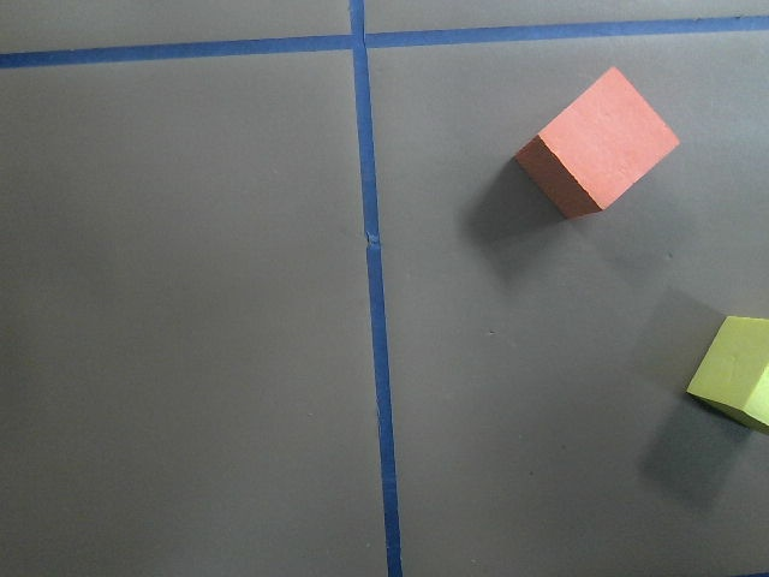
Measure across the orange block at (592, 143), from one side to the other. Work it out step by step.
Physical span ~ 5.8 cm
Edge pixels: (563, 111), (630, 185)
Span in the image = sqrt((630 - 563)**2 + (185 - 111)**2) = 100 px
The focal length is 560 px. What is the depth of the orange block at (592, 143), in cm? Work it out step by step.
Distance = focal length * physical span / span in the image = 560 * 5.8 / 100 = 32.5 cm
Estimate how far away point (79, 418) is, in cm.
37.1
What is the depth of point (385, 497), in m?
0.383
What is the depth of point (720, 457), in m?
0.394
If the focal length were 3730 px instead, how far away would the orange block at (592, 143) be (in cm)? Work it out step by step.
Distance = focal length * physical span / span in the image = 3730 * 5.8 / 100 = 216.3 cm
